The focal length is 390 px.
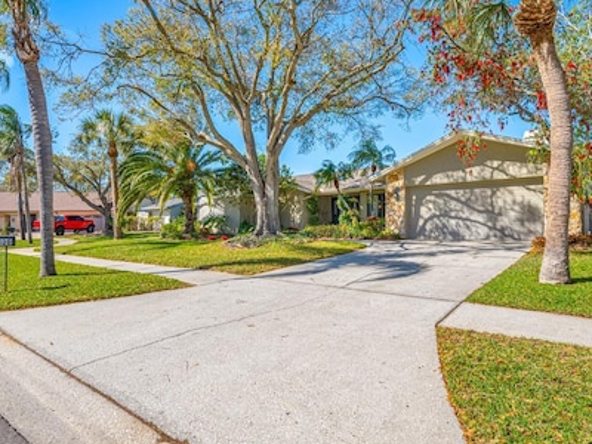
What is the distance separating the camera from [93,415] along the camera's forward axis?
330 cm

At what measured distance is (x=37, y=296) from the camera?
25.0ft

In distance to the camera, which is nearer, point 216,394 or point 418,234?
point 216,394

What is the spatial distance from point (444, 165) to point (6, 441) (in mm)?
16417

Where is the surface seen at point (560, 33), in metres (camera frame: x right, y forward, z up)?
(7.37, 10.17, 5.25)

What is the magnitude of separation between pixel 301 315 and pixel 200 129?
13268 mm

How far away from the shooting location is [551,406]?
2.78m

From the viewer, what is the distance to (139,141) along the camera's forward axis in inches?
885

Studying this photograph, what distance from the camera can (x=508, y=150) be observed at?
48.0ft

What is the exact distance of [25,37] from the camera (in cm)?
977

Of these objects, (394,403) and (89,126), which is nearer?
(394,403)

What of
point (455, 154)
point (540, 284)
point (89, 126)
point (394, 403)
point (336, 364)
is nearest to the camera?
point (394, 403)

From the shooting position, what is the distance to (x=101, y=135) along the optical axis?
24.7 m

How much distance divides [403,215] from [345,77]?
6861mm

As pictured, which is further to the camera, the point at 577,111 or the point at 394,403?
the point at 577,111

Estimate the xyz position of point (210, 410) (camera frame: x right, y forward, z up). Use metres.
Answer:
(-0.66, 3.17, -1.51)

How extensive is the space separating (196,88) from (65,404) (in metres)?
13.1

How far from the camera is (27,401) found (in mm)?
3682

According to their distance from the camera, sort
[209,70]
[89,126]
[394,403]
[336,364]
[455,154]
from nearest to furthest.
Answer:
[394,403]
[336,364]
[209,70]
[455,154]
[89,126]

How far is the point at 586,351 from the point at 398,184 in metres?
14.6

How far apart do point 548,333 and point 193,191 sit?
1977 centimetres

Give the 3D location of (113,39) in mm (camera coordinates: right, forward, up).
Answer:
(-5992, 13459, 6071)

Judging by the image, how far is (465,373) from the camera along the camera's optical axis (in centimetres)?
346
